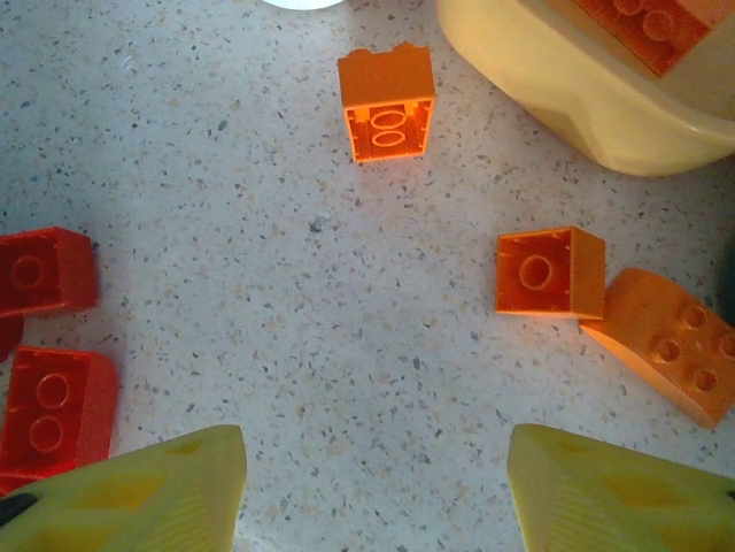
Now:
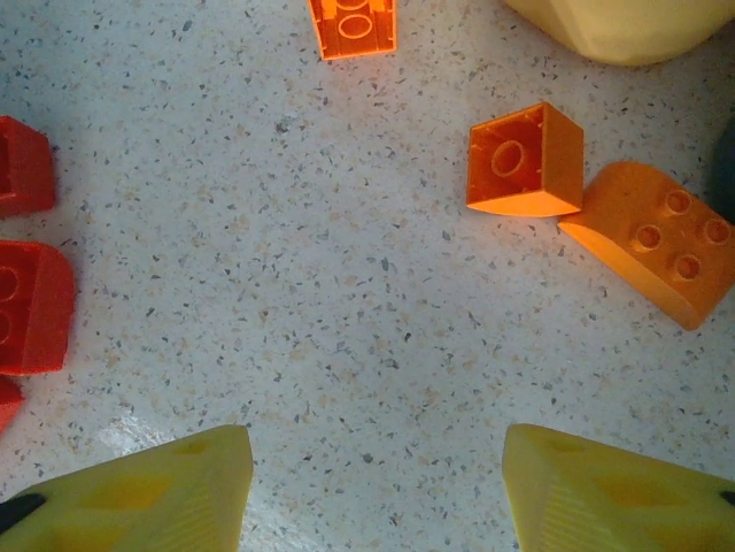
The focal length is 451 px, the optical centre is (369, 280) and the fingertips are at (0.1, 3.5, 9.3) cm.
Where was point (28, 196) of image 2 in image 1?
[74, 301]
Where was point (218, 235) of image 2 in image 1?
[256, 332]
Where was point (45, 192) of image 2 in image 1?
[88, 293]
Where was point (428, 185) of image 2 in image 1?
[457, 286]
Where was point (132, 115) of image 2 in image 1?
[170, 213]
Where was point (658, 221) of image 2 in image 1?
[676, 335]
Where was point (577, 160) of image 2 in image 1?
[600, 275]
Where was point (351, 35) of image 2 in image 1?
[384, 144]
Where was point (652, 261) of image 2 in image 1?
[671, 373]
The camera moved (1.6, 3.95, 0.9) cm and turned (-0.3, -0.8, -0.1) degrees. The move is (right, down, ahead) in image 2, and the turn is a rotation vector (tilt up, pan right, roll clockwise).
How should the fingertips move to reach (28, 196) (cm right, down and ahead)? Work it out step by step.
In image 1: (74, 301)
Lens distortion: small
With the camera's turn undone = (74, 301) rotated by (0.3, 0.8, 0.1) degrees = (83, 298)
Disparity in y = 298 - 196 = 102 px
Pixels from centre = 298 - 280 = 18 px
Depth = (focal length * move down - pixels from centre * move ahead) / disparity = (451 * 3.95 - 18 * 0.9) / 102 = (1781.45 - 16.2) / 102 = 1765.25 / 102 = 17.3 cm
Right of the camera ≈ -13.3 cm
Down from the camera ≈ -3.3 cm
From the fingertips = (right, down, depth) - fingertips = (-13.3, -3.3, 17.3) - (0.1, 3.5, 9.3) = (-13.4, -6.8, 8.0) cm
Between the fingers? no
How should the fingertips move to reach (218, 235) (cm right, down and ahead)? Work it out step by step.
In image 1: (256, 332)
Lens distortion: small
With the camera's turn undone = (256, 332) rotated by (0.3, 0.8, 0.1) degrees = (263, 329)
Disparity in y = 329 - 235 = 94 px
Pixels from centre = 329 - 280 = 49 px
Depth = (focal length * move down - pixels from centre * move ahead) / disparity = (451 * 3.95 - 49 * 0.9) / 94 = (1781.45 - 44.1) / 94 = 1737.35 / 94 = 18.5 cm
Right of the camera = (x - centre x) * depth / focal length = (218 - 369) * 18.5 / 451 = -6.2 cm
Down from the camera = (y - centre y) * depth / focal length = (235 - 280) * 18.5 / 451 = -1.8 cm
From the fingertips = (right, down, depth) - fingertips = (-6.2, -1.8, 18.5) - (0.1, 3.5, 9.3) = (-6.3, -5.3, 9.2) cm
Between the fingers? no
